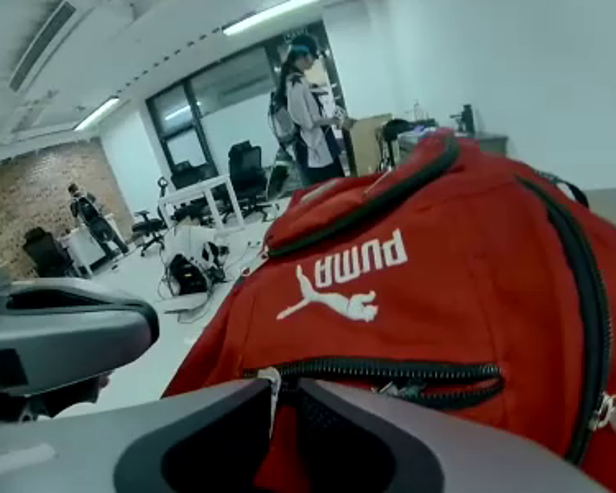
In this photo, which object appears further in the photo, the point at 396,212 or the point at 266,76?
the point at 266,76

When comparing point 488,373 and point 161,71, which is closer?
point 488,373

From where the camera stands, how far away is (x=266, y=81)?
3.553 m

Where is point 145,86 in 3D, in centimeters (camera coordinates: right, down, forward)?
(-285.8, -296.8, 356.1)

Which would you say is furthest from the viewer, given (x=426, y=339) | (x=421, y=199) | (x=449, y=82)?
(x=449, y=82)

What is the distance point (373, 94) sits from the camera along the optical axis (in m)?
3.148

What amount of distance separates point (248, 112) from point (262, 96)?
345 mm

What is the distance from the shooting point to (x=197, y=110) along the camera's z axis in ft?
12.831

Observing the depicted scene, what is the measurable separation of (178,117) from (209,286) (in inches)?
152.93

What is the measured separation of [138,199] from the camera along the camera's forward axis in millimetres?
4553

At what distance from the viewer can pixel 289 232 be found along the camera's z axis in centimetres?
25.9

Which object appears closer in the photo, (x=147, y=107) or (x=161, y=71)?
(x=161, y=71)

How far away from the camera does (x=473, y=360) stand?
0.103 meters

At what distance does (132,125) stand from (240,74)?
238.6cm

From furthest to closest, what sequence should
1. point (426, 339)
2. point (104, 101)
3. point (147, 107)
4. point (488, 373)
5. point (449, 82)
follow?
point (147, 107), point (104, 101), point (449, 82), point (426, 339), point (488, 373)

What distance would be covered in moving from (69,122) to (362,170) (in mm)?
5262

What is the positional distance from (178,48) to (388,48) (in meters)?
3.042

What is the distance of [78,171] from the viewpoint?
3636 millimetres

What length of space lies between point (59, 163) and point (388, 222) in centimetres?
578.4

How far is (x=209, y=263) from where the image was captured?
1.860 meters

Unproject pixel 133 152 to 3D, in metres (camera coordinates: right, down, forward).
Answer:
(-3.433, -1.955, 4.166)

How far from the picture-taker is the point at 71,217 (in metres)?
3.445

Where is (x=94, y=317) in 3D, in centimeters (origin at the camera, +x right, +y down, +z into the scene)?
(-8.7, 2.9, 7.9)
